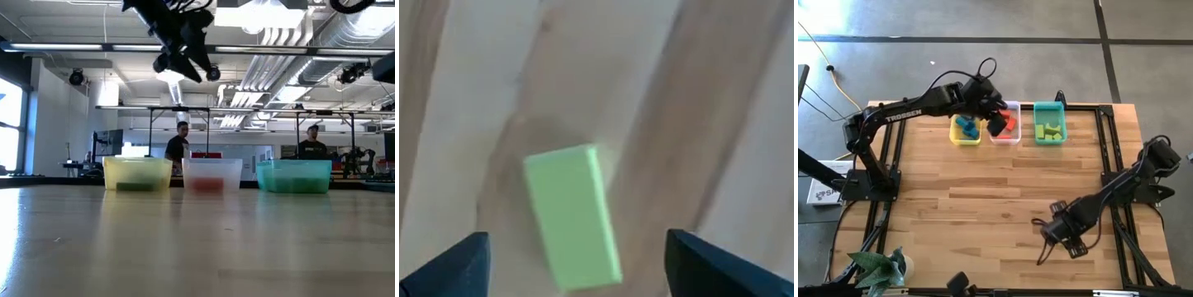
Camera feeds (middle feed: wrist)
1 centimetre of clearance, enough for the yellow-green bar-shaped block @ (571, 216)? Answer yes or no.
no
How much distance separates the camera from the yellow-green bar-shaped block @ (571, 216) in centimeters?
Close to 18.1 centimetres.
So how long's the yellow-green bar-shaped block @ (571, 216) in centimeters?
I'd say 6.7 centimetres.
